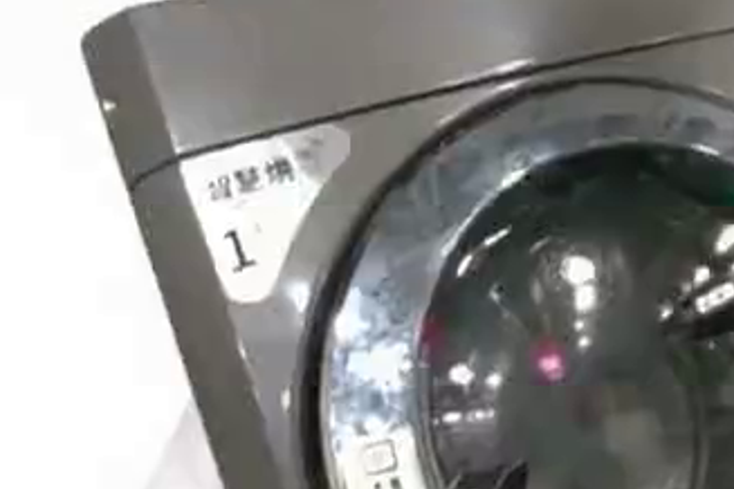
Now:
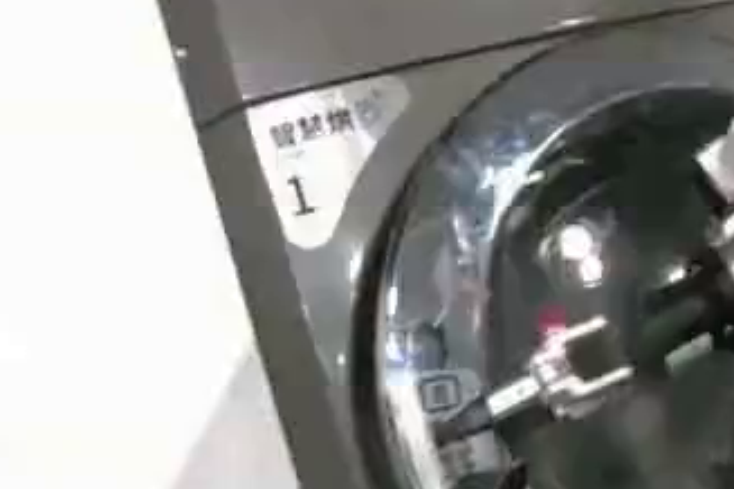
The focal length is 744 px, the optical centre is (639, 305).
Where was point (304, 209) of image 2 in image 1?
[242, 264]
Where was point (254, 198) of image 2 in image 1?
[190, 252]
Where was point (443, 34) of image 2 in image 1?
[383, 81]
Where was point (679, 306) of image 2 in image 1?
moved
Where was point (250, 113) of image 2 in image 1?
[184, 165]
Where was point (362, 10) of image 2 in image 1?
[300, 58]
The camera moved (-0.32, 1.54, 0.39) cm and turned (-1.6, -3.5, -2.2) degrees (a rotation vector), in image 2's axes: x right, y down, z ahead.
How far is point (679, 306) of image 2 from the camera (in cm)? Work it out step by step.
Match in image 1: it moved, so can't triangulate
Estimated depth: about 45.3 cm
